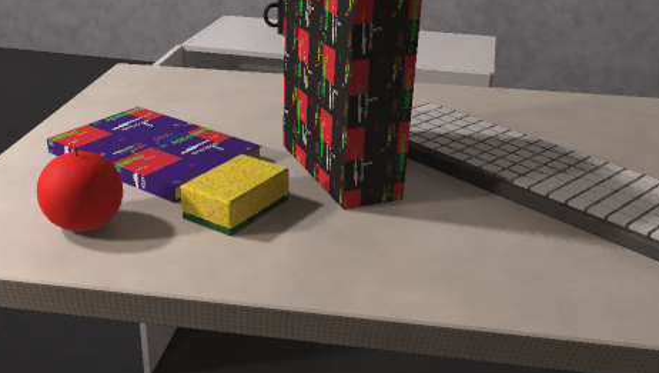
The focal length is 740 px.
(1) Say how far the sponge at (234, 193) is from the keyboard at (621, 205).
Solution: Around 344 mm, point to point.
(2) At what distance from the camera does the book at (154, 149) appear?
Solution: 751 mm.
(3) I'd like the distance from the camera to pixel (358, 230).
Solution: I'd say 647 mm.
